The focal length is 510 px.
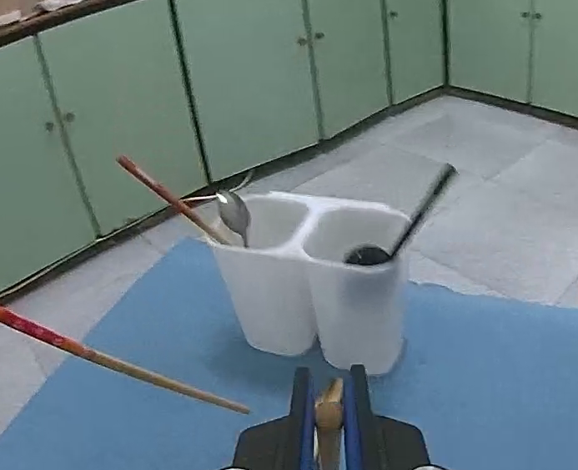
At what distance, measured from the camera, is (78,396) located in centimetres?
43.5

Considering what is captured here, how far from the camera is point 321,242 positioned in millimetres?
379

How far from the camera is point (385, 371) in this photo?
0.409 meters

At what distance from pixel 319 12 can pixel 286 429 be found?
1.892 meters

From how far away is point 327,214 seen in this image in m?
0.392

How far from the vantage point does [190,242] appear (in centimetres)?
63.3

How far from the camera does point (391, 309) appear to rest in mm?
367

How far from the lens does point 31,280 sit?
1494 mm

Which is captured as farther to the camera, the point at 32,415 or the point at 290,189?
the point at 290,189

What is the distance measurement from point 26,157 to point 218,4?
766 millimetres

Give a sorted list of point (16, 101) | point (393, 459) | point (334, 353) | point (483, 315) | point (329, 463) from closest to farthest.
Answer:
1. point (393, 459)
2. point (329, 463)
3. point (334, 353)
4. point (483, 315)
5. point (16, 101)

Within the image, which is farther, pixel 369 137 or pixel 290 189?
pixel 369 137

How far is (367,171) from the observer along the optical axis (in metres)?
1.843

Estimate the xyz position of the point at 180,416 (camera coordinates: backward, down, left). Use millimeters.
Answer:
(-403, 150, 92)

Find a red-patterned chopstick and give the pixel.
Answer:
(94, 354)

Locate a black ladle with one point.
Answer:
[427,200]

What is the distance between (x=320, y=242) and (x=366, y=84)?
1.823m

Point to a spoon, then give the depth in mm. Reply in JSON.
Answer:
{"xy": [236, 216], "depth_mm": 415}

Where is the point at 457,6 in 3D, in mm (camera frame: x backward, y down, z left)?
(-2168, -1092, -780)

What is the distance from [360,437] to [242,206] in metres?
0.337

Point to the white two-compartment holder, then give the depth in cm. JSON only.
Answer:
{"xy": [319, 300], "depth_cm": 37.7}
